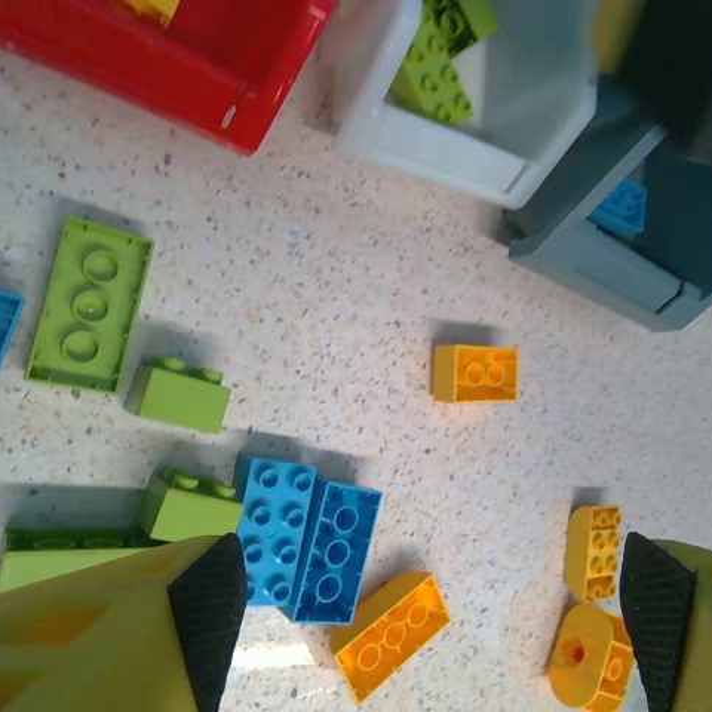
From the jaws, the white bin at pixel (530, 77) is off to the right as seen in the photo.
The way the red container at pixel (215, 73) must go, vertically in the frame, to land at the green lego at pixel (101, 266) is down.
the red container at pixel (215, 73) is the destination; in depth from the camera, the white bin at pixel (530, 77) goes closer
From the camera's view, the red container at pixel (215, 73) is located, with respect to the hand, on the left.
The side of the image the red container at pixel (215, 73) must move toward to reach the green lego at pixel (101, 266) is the left.
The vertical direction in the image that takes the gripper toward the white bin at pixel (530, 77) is up.
